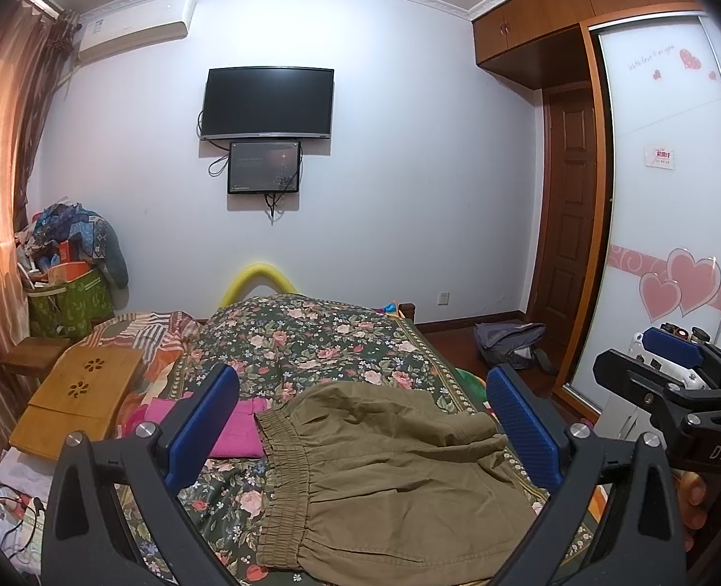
From where the camera is, is the spot at [450, 53] the more distant one compared to the spot at [530, 241]?
No.

the spot at [326, 399] vs the spot at [143, 372], which is further away
The spot at [143, 372].

Of the spot at [507, 256] and the spot at [433, 191], which is a longer way from the camera?
The spot at [507, 256].

depth from camera for the spot at [516, 151]
1.9 meters.

